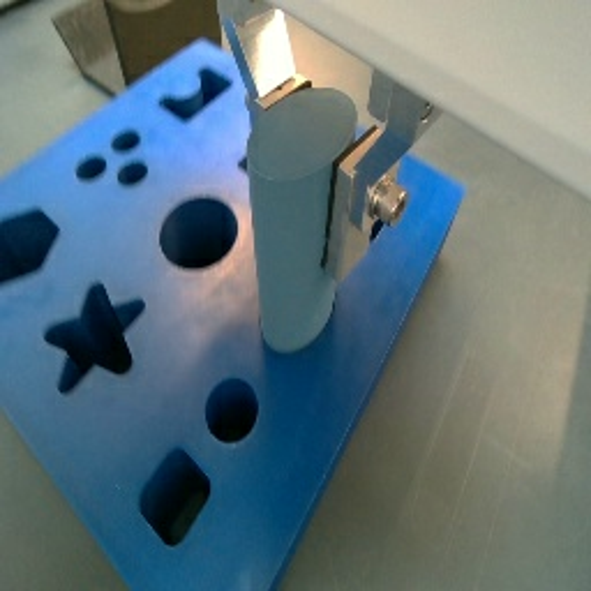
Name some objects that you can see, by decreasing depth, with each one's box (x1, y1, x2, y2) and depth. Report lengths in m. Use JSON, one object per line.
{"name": "metal bracket", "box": [53, 0, 222, 95], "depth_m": 0.364}
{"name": "blue shape sorting board", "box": [0, 42, 462, 591], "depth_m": 0.163}

